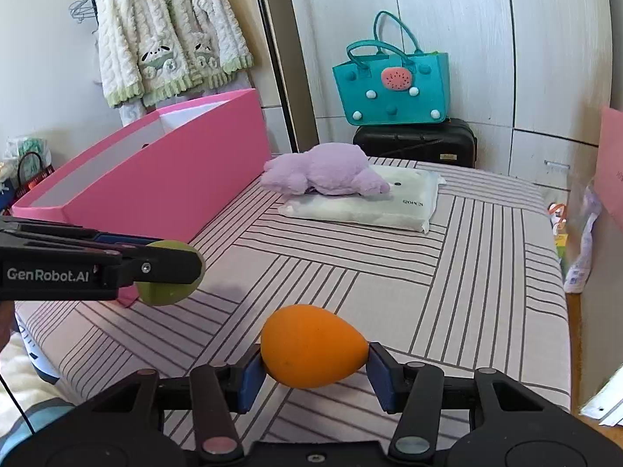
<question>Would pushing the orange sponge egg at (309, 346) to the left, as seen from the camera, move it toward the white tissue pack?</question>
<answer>no</answer>
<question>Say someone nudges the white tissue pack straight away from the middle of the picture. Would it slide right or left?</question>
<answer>right</answer>
